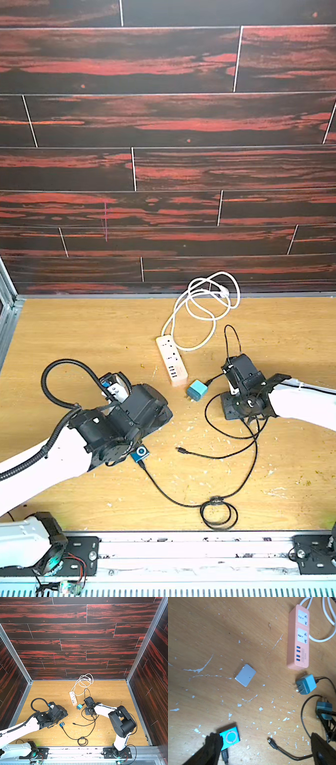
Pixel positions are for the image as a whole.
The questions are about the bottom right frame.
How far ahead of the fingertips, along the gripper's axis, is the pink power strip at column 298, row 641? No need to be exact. 20 centimetres
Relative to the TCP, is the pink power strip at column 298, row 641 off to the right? yep
